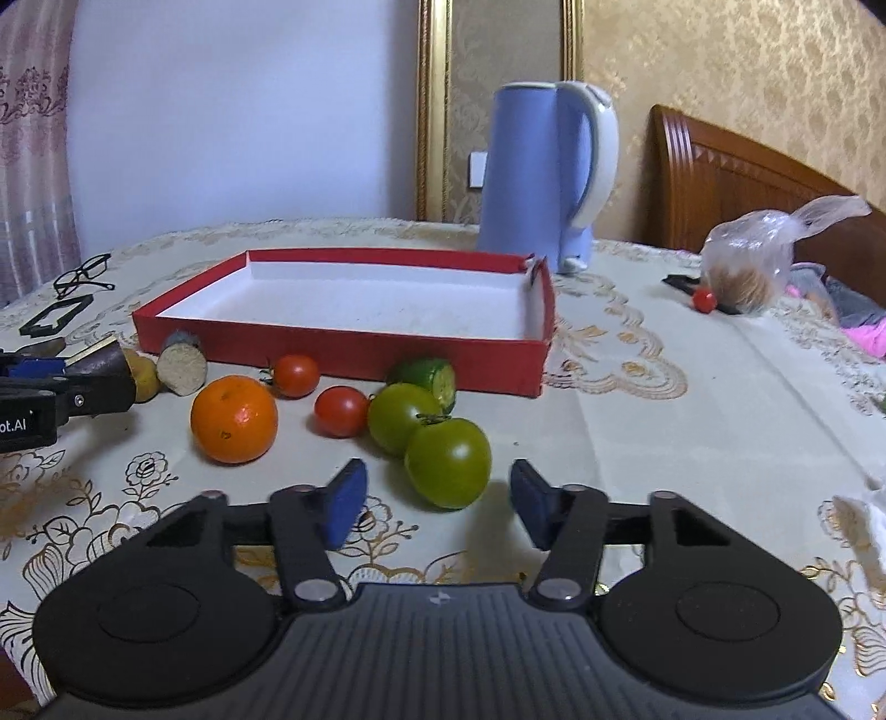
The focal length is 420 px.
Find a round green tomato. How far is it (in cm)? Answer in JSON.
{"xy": [447, 461], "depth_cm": 14.9}
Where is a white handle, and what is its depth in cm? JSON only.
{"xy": [595, 101], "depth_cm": 33.7}
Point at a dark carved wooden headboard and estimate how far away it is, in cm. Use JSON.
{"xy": [715, 176], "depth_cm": 86.8}
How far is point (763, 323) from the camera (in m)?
0.364
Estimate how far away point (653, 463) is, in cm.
18.4
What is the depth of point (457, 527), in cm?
15.3
